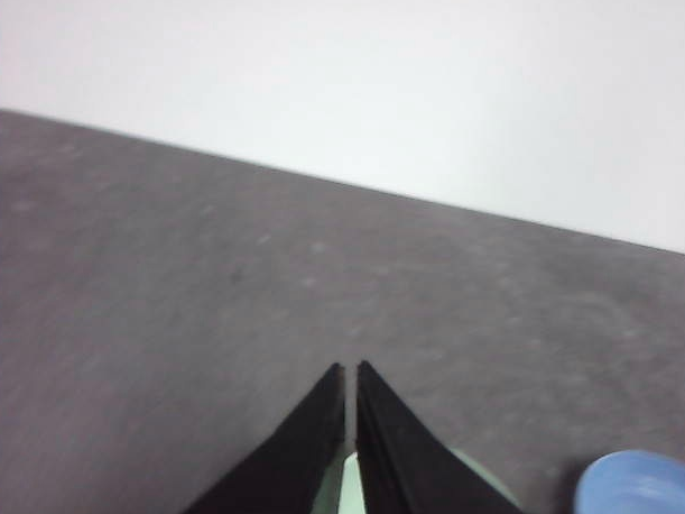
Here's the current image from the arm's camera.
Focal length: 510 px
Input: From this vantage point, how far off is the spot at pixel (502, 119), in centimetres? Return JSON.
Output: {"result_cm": 75.0}
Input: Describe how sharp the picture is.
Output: Blurry and soft overall.
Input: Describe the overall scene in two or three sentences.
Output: A mottled dark grey surface fills most of the view, with a plain white area above it. At the bottom edge, two dark gripper fingers overlap a pale green round object, and part of a blue round object shows in the lower right corner.
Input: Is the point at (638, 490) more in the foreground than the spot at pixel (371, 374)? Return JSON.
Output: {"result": false}
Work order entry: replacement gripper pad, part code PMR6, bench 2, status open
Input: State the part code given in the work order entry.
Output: PMR6
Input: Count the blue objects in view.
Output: There is one blue object.
